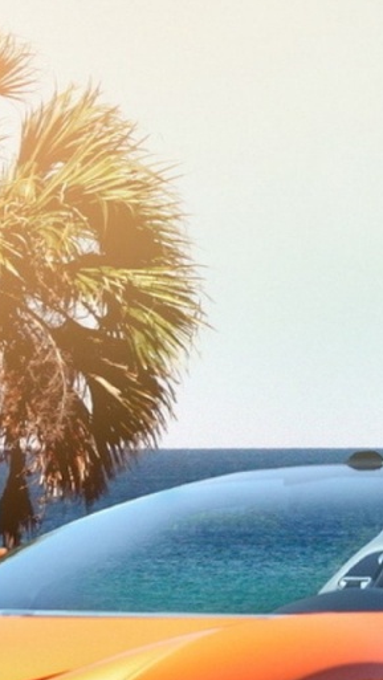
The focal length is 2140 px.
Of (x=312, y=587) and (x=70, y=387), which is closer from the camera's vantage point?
(x=312, y=587)

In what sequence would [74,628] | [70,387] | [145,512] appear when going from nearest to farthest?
[74,628], [145,512], [70,387]

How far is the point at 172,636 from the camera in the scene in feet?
13.1

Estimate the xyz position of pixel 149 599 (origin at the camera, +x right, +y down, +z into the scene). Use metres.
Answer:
(-0.09, 0.57, 4.64)

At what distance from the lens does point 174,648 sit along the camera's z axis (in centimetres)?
388

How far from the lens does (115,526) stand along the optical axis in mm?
5254

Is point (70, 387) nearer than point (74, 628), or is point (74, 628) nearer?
point (74, 628)

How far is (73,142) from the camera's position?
1998cm

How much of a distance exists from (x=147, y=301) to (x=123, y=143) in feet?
4.95

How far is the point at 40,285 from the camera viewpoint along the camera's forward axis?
19731mm

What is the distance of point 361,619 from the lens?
164 inches

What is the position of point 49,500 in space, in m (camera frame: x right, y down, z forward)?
(-1.35, 1.53, 20.35)

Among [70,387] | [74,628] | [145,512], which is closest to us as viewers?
[74,628]

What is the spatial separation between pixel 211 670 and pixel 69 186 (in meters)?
16.1

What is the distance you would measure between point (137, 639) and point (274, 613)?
0.42m

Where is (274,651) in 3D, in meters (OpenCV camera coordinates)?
(0.15, 0.57, 3.91)

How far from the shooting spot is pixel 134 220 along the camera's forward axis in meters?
19.5

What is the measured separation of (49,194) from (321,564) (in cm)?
1522

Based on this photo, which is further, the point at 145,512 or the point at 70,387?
the point at 70,387

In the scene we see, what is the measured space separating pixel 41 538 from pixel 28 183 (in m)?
14.6

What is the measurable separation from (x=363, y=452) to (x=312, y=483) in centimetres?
20

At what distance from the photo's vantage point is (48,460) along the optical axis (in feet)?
64.6

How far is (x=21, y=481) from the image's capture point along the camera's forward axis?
20.3m
